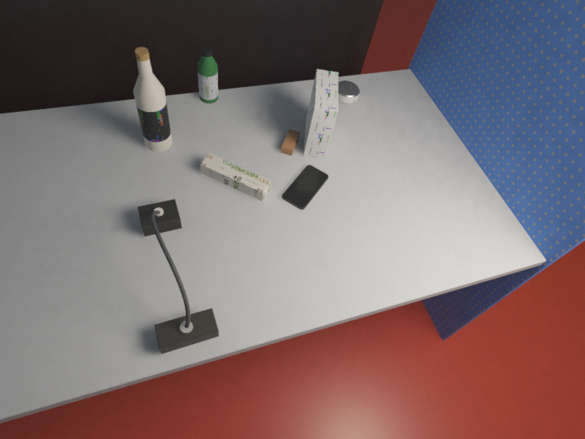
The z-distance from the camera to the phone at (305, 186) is one hundred eighteen centimetres.
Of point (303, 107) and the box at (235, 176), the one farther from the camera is point (303, 107).
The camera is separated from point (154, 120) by one hundred nine centimetres.
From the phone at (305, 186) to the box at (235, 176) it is twenty centimetres.
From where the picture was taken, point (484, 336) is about one hundred seventy-seven centimetres away.
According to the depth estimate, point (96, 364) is eighty-six centimetres from the camera.
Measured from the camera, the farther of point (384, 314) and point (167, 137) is point (384, 314).
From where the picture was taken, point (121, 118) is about one hundred twenty-five centimetres away.
